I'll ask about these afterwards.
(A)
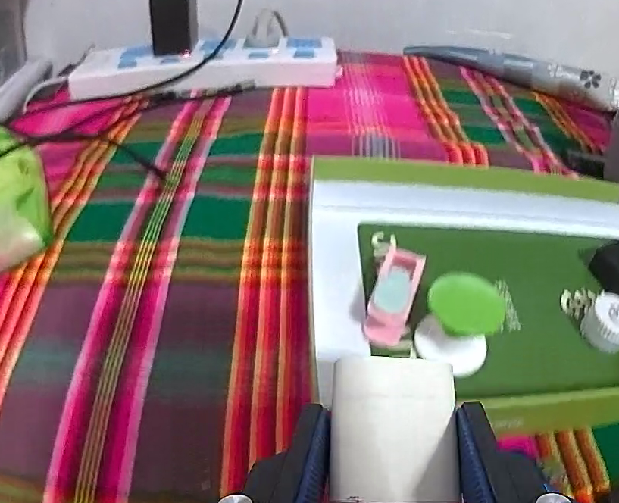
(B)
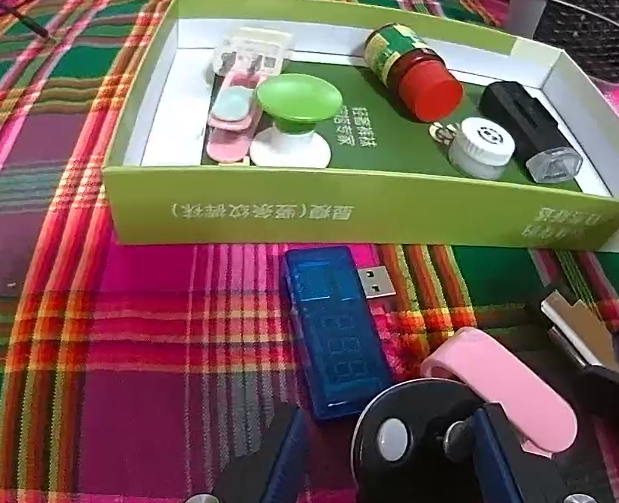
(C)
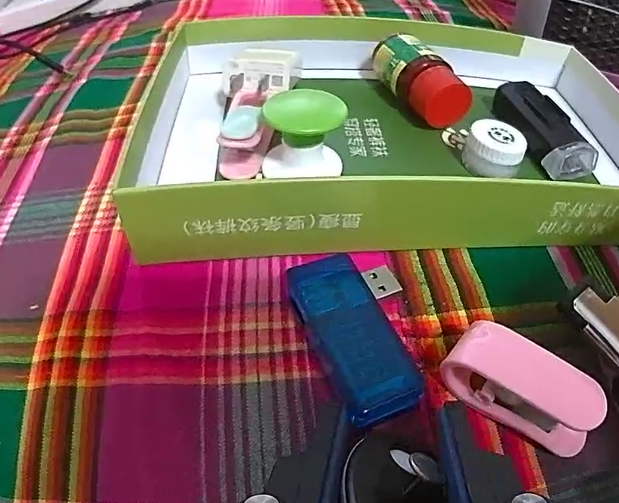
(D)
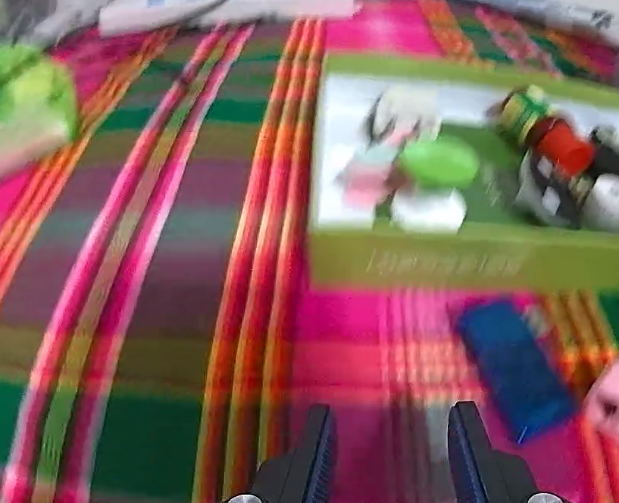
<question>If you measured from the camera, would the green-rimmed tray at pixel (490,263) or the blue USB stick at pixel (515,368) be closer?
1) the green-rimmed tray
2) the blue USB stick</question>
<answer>2) the blue USB stick</answer>
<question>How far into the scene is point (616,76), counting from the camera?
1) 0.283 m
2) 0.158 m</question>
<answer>1) 0.283 m</answer>
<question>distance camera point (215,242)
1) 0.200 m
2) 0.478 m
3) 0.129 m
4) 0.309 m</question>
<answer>1) 0.200 m</answer>
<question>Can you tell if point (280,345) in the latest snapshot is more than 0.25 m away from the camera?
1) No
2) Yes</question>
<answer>1) No</answer>
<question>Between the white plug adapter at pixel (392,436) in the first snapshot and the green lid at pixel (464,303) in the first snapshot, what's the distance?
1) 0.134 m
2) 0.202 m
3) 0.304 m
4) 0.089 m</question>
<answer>4) 0.089 m</answer>
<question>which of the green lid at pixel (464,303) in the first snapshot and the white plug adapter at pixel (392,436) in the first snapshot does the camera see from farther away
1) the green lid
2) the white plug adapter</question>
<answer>1) the green lid</answer>
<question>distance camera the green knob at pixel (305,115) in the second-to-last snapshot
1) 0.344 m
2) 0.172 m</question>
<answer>2) 0.172 m</answer>
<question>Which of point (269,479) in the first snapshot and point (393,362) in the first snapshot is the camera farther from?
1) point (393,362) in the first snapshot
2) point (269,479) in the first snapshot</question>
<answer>1) point (393,362) in the first snapshot</answer>
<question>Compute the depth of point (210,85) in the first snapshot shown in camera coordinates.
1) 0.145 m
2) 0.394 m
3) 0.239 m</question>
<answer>2) 0.394 m</answer>
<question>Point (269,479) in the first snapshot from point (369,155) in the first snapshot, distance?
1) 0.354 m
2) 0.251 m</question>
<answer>2) 0.251 m</answer>
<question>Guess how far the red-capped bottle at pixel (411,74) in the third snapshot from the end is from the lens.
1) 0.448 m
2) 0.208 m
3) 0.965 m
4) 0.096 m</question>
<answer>2) 0.208 m</answer>
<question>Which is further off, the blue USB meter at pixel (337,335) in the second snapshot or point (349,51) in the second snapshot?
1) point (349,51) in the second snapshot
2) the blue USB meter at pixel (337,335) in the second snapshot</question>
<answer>1) point (349,51) in the second snapshot</answer>
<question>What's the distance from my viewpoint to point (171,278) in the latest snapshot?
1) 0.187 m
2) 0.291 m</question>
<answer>1) 0.187 m</answer>
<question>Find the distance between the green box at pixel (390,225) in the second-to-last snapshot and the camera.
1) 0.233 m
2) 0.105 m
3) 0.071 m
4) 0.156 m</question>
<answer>4) 0.156 m</answer>
